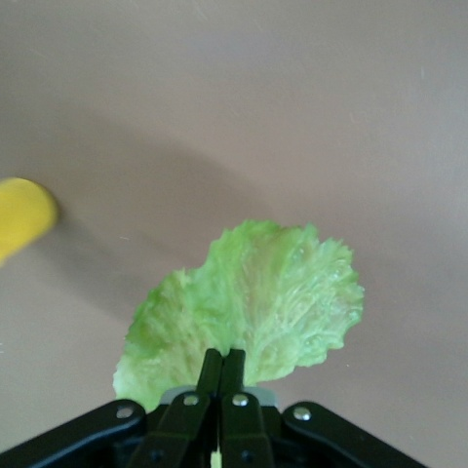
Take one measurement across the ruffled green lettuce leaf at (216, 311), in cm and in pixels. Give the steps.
Physical size ≈ 11.2 cm
Opposite edges: (126, 335), (357, 275)
Size in the image = √((357 − 126)² + (335 − 275)²) = 239 px
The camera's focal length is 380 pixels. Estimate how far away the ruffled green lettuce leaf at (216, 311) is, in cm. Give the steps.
Distance = focal length × physical size / size in the image = 380 × 11.2 / 239 = 17.8 cm
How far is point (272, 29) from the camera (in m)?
0.240
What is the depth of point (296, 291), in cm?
17.0
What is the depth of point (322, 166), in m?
0.270
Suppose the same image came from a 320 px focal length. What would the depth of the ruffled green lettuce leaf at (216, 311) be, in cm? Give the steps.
Distance = focal length × physical size / size in the image = 320 × 11.2 / 239 = 15.0 cm
